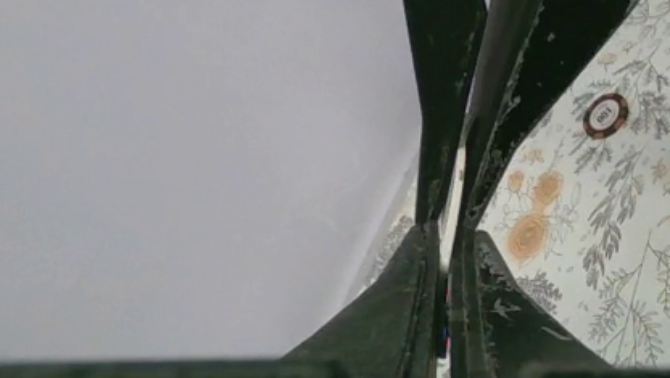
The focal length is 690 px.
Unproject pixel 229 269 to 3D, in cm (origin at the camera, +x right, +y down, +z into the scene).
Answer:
(-9.0, 7.1, 65.1)

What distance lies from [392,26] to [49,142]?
0.322 m

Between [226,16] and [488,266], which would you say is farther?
[226,16]

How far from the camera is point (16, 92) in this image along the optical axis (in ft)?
1.830

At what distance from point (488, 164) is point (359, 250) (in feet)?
1.819

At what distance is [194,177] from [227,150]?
0.037 meters

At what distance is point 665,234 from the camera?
422mm

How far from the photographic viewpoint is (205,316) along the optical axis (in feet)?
2.123

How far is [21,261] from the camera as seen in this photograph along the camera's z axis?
57.6 cm

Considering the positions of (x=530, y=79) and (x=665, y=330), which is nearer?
(x=530, y=79)

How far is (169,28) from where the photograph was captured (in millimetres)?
598

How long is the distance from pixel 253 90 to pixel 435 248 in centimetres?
52.6

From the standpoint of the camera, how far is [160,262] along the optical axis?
2.046ft

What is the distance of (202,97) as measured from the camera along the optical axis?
0.619 metres

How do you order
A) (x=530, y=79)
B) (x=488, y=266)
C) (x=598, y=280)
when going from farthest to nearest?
1. (x=598, y=280)
2. (x=530, y=79)
3. (x=488, y=266)

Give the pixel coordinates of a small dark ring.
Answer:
(606, 113)

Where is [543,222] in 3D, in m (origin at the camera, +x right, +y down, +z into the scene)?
(0.161, 0.026, 0.517)

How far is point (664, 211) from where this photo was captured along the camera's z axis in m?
0.430
